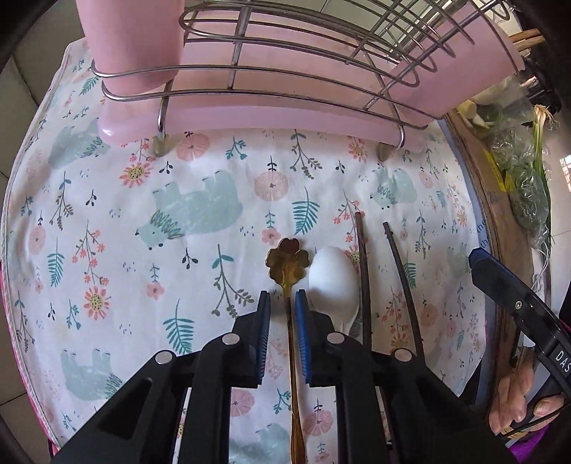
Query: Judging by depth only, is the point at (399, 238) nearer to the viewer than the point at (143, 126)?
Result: no
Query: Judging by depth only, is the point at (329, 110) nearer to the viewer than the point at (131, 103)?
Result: no
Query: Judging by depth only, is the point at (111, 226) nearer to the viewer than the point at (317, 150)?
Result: yes
